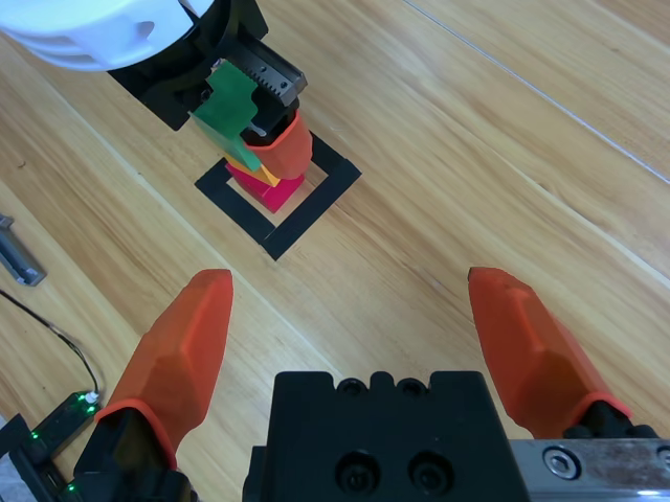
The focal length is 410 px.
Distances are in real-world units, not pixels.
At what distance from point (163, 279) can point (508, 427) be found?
289 millimetres

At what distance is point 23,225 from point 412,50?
1.246ft

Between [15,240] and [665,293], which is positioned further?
[15,240]

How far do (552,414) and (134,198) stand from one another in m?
0.355

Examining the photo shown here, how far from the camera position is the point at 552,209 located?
1.061ft

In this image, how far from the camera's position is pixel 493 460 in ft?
0.222

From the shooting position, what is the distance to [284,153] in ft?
0.728

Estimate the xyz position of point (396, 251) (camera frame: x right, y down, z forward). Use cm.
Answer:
(4.9, -0.7, 32.7)

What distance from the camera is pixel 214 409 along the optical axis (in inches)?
12.29

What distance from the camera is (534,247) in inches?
12.53

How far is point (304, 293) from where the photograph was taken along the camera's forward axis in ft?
1.069

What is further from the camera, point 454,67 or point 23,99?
point 23,99

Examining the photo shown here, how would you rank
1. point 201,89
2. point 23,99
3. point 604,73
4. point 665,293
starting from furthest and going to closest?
point 23,99 → point 604,73 → point 665,293 → point 201,89

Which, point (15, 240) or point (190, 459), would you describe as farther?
point (15, 240)

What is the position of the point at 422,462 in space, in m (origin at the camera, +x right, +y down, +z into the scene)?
(0.015, 0.035, 0.070)

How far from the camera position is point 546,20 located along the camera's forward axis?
360 millimetres

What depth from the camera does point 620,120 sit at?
334mm

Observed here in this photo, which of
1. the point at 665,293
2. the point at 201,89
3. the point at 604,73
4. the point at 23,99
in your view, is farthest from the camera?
the point at 23,99

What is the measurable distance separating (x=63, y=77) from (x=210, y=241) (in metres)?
0.230

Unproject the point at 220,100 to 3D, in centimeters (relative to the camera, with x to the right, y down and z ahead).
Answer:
(-5.3, -7.3, 18.9)

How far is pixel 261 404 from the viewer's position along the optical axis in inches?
12.19

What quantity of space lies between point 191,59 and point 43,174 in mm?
292

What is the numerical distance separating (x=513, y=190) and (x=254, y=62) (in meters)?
0.237
